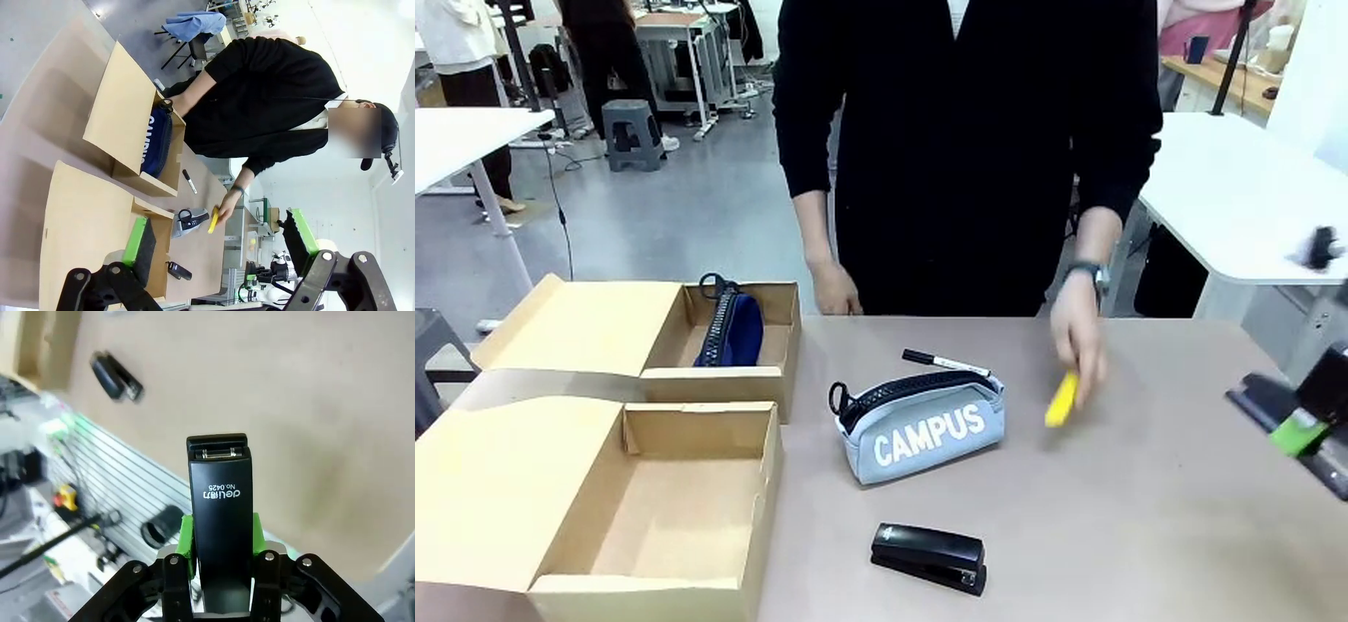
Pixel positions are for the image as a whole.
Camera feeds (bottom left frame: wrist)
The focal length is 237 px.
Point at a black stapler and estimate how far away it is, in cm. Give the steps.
Location: (220, 525)
Endpoints: (194, 526), (253, 521)
Span in pixels = sqrt((253 - 194)^2 + (526 - 521)^2) = 59 px
True span ≈ 2.7 cm
Depth = focal length * true span / span in pixels = 237 * 2.7 / 59 = 10.8 cm
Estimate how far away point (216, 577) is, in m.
0.110
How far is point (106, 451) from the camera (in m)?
0.682
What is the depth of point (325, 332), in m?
0.231
